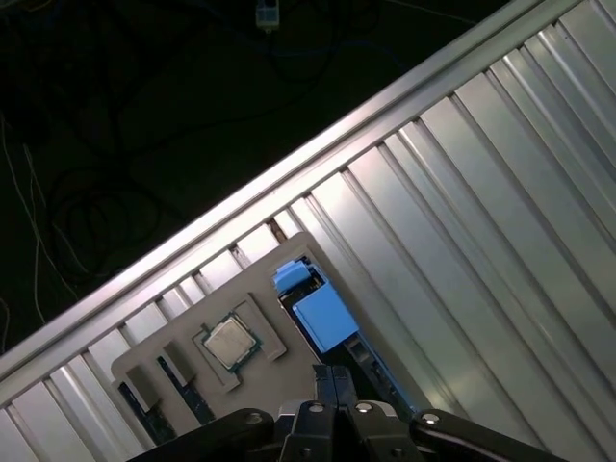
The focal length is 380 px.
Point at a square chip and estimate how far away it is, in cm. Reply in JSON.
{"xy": [229, 342], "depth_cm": 31.1}
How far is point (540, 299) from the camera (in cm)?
33.5
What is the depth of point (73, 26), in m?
1.15
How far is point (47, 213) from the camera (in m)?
1.15
